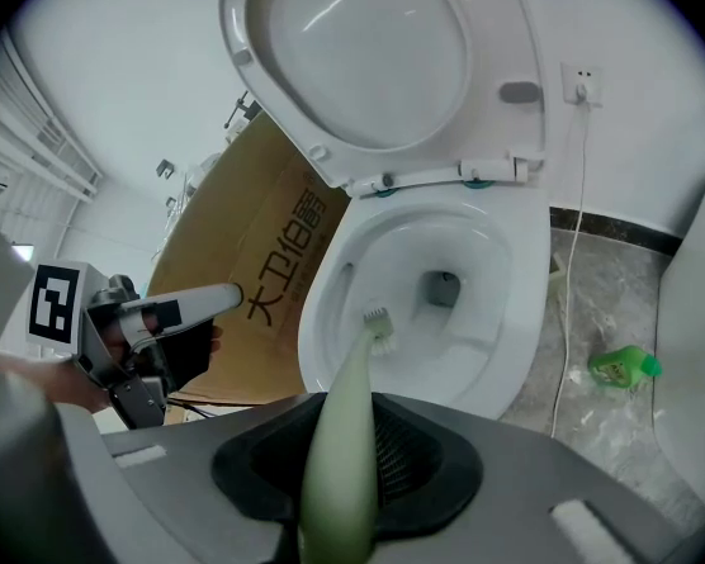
The camera is separated from the toilet brush at pixel (350,394) by 9.3 cm.
Point (506,311) appears at a camera distance of 16.6 cm.
As the crow flies, point (506,311) to the toilet brush at pixel (350,394) is 18.0 cm.
Of the toilet bowl at pixel (525,317) and point (367,203), the camera is farther from point (367,203).
The distance from point (344,316) to the toilet bowl at pixel (525,317) is 30.3 cm.
